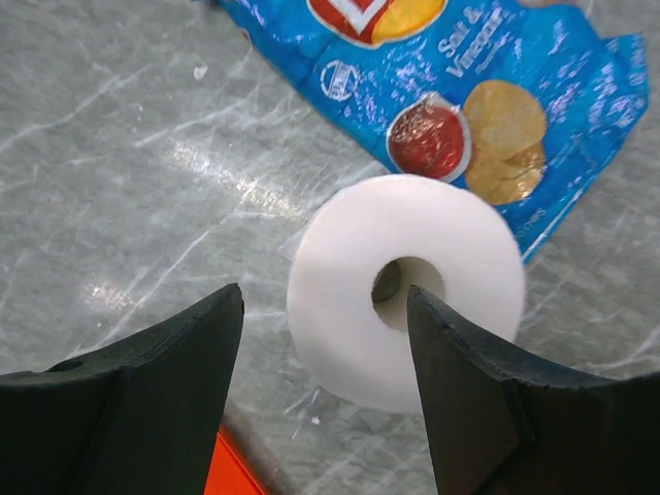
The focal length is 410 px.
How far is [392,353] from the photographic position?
18.5 cm

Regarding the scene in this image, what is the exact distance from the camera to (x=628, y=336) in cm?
29.4

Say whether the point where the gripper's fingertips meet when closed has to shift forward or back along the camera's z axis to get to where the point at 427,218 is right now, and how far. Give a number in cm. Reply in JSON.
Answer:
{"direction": "forward", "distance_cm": 3.6}

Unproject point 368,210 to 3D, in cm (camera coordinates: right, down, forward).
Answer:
(1.4, -1.6, 18.5)

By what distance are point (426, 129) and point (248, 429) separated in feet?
0.779

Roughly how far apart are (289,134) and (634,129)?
25.3 centimetres

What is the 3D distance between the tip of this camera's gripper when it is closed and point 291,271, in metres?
0.039

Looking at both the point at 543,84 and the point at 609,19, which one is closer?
the point at 543,84

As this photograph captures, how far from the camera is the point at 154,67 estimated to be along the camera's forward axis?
0.919 feet

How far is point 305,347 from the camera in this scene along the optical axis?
18.4 centimetres

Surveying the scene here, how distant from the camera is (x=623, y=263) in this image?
0.294 metres

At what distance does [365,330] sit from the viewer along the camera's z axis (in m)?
0.185

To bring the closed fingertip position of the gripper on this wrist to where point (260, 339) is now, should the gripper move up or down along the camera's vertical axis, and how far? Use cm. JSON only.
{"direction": "down", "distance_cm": 4.8}

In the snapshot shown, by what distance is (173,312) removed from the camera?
0.280 m

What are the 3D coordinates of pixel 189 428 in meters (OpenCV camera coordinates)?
(-0.036, 0.045, 0.099)

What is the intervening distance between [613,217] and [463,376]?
0.916 feet

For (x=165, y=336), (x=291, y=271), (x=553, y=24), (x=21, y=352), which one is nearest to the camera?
(x=165, y=336)

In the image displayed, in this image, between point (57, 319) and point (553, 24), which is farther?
point (57, 319)

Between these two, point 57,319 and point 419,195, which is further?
point 57,319

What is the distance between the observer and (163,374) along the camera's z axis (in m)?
0.085

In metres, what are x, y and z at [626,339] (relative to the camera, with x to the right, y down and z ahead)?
(0.212, 0.070, 0.294)

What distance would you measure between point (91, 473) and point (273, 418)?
0.234 metres

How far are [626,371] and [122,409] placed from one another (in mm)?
342

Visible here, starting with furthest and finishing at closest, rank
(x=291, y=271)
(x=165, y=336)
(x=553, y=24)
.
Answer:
(x=553, y=24) > (x=291, y=271) > (x=165, y=336)

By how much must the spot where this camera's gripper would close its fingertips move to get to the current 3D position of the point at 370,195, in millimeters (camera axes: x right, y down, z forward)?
(20, -41, 35)

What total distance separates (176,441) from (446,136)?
0.760 feet

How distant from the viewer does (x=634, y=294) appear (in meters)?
0.295
